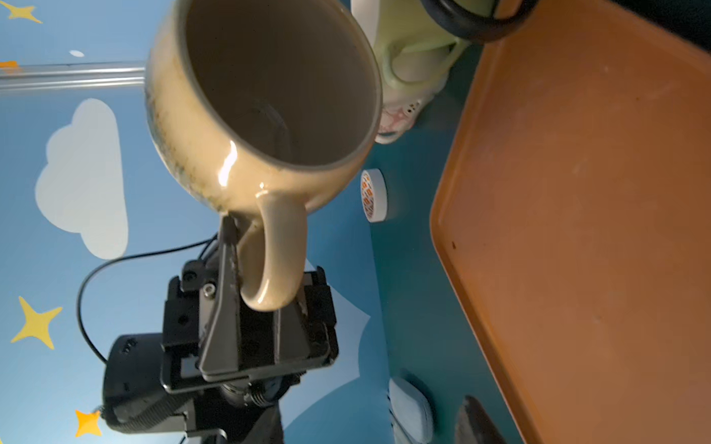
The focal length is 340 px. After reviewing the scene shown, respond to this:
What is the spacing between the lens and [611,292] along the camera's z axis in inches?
8.08

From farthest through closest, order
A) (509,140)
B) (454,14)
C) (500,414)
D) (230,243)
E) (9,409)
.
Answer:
(9,409) → (500,414) → (509,140) → (454,14) → (230,243)

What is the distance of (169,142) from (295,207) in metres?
0.06

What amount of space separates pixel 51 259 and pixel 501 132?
32.82 inches

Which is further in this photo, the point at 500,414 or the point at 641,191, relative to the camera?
the point at 500,414

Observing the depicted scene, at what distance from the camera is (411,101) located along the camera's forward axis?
0.36 meters

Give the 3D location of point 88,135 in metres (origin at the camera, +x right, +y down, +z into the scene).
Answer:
(-0.548, -0.166, 0.697)

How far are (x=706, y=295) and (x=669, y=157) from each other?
0.06m

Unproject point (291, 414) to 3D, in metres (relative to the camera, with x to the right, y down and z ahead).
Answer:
(-0.141, 0.399, 0.749)

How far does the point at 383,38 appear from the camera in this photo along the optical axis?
26.9 cm

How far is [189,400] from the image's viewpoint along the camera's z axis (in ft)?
0.78

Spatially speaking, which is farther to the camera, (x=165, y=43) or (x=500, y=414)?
(x=500, y=414)

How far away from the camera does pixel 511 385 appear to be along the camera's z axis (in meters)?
0.31

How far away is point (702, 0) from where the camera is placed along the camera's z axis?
15.0cm

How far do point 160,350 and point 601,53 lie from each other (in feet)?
1.04

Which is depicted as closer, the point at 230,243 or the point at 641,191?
the point at 230,243

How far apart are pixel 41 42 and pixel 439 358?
32.56 inches

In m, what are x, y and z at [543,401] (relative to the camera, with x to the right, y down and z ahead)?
(0.151, 0.136, 0.275)

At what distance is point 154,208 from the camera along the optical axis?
0.72 m

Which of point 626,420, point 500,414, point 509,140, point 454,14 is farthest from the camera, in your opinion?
point 500,414

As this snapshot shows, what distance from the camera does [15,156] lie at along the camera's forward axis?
26.29 inches

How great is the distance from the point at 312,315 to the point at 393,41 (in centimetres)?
20.6

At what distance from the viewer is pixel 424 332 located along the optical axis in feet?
1.69
